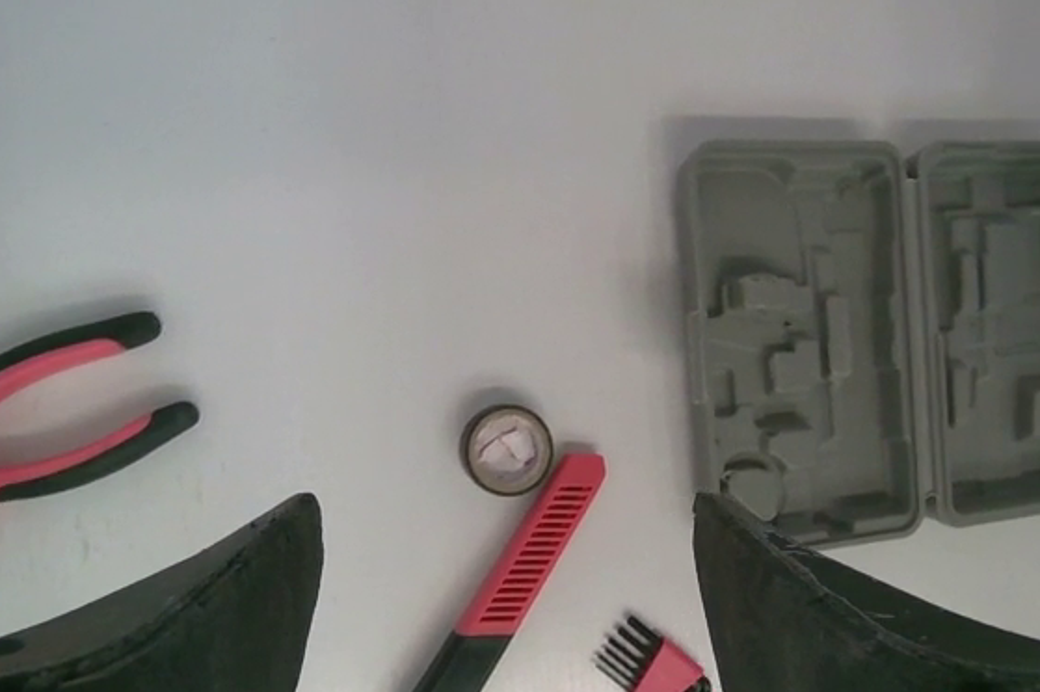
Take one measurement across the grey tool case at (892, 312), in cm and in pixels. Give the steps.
Real span: about 19.8 cm
Edge pixels: (890, 145), (895, 534)
Span in the image = sqrt((895 - 890)^2 + (534 - 145)^2) = 389 px
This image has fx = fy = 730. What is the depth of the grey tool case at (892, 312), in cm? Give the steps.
Distance from the camera = focal length * real span / span in the image = 730 * 19.8 / 389 = 37.2 cm
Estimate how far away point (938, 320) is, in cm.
38.9
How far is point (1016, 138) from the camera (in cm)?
40.9
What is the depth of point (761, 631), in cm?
10.9
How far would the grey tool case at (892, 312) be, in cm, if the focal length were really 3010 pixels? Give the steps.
Distance from the camera = focal length * real span / span in the image = 3010 * 19.8 / 389 = 153.2 cm
